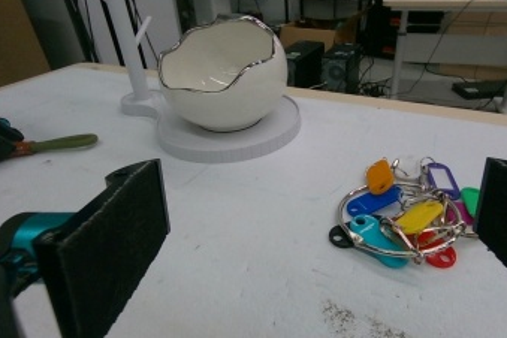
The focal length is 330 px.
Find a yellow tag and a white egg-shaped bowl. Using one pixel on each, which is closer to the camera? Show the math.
Yellow tag: pixel (421, 214), depth ~ 22.7 cm
White egg-shaped bowl: pixel (223, 69), depth ~ 38.8 cm
Comparison: 22.7 < 38.8
Closer to the camera: yellow tag
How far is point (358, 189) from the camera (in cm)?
27.5
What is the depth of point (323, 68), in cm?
174.2
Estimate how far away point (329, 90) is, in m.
1.788
